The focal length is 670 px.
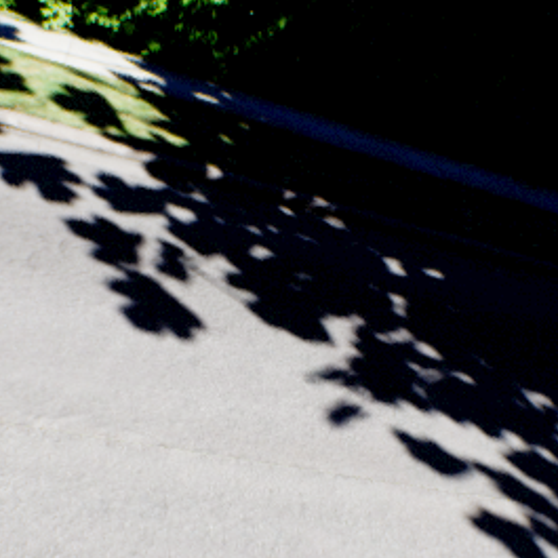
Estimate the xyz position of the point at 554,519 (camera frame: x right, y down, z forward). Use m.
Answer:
(2.20, 1.94, 5.19)

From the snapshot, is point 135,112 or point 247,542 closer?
point 247,542

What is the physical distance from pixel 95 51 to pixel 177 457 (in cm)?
751

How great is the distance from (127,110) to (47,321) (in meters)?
4.39

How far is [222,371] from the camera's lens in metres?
5.32

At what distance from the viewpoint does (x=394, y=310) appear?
719 cm

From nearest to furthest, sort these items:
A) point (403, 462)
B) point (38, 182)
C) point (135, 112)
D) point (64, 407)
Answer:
point (64, 407)
point (403, 462)
point (38, 182)
point (135, 112)

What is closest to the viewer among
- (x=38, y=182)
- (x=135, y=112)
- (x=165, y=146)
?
(x=38, y=182)

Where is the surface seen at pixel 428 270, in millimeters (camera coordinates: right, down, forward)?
(1772, -15, 8317)

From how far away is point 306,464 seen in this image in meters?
4.75

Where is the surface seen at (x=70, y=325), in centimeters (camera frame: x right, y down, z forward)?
(-161, 39, 516)

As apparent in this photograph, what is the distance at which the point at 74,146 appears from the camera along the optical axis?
307 inches

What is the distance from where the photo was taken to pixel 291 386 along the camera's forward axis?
5472 mm

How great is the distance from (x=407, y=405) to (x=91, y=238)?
10.6 ft

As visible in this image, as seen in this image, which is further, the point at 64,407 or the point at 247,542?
the point at 64,407

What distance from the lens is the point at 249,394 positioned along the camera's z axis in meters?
5.19

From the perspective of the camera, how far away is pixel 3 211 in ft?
20.3

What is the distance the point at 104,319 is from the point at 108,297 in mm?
300

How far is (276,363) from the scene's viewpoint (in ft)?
18.6

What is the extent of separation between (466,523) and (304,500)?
1.30 meters

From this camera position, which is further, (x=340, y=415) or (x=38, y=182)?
(x=38, y=182)

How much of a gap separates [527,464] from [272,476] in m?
2.48

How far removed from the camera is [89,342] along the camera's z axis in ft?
16.6
